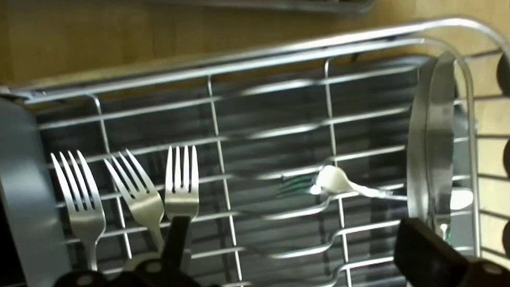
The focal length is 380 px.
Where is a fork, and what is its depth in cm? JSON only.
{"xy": [83, 200], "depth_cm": 29.7}
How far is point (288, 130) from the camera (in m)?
0.314
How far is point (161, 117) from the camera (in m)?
0.301
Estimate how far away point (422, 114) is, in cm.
29.9
